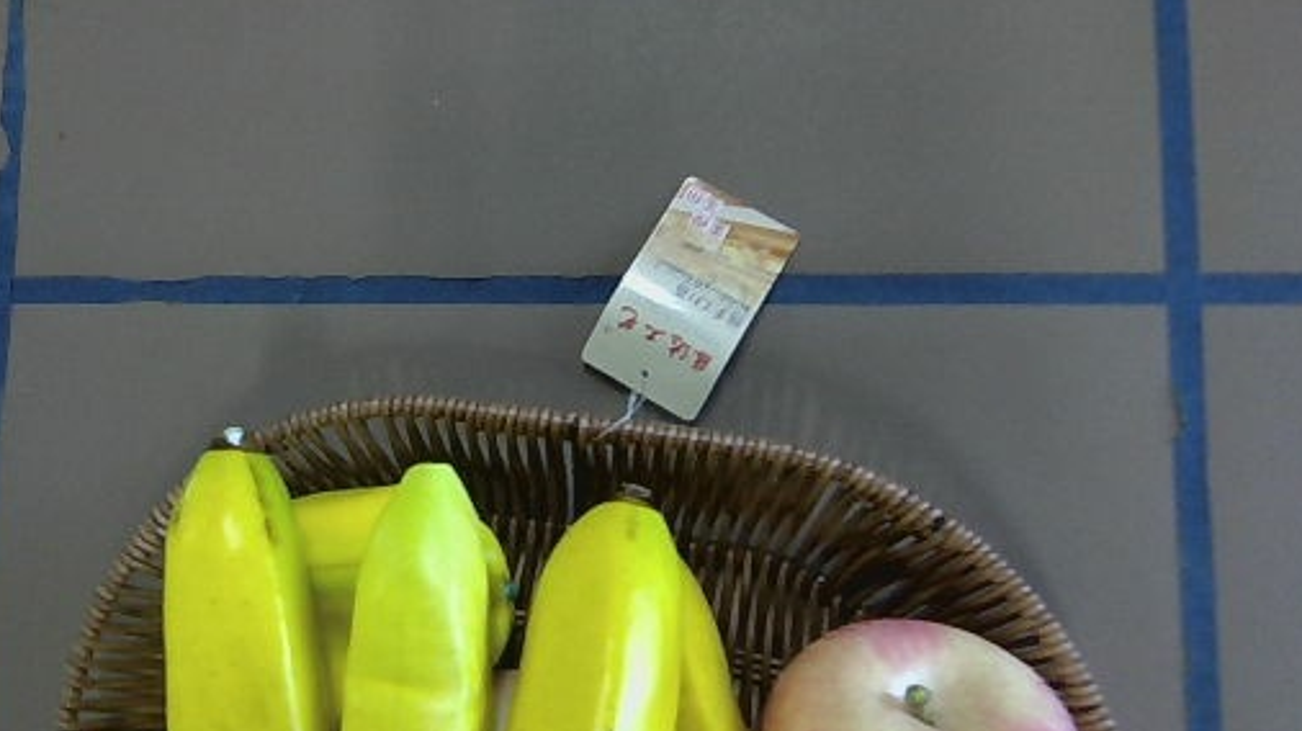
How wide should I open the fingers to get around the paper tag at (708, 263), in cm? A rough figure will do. 4 centimeters or so.
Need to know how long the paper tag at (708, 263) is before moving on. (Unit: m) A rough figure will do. I'd say 0.07 meters.
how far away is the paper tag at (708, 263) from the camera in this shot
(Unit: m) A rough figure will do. It's 0.39 meters away.
